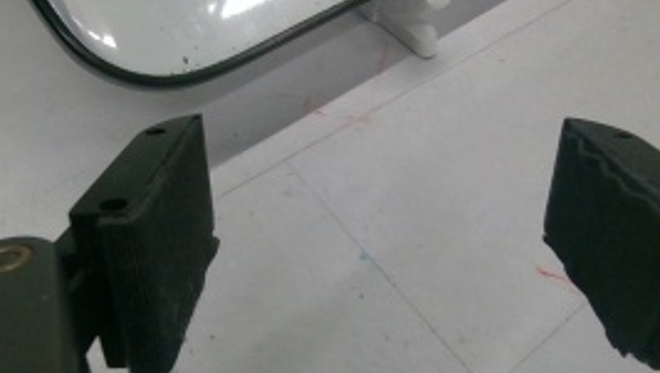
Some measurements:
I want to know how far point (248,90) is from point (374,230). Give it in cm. 7.1
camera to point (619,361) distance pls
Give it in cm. 14.1
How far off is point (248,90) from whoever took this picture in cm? 19.4
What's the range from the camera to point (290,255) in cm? 15.7
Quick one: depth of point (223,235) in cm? 16.0
